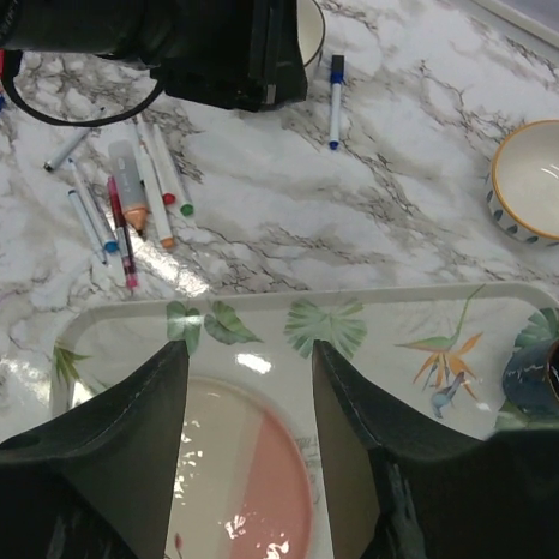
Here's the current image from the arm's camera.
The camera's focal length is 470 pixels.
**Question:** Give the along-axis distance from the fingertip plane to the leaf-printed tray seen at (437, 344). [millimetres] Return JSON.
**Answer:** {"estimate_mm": 145}

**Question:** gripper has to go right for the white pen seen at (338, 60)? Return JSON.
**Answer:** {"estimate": true}

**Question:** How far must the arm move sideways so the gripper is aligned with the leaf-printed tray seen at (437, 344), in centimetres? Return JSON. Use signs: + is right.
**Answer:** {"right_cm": 15.4}

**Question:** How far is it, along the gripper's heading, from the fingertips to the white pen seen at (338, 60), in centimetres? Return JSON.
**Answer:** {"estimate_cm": 40.7}

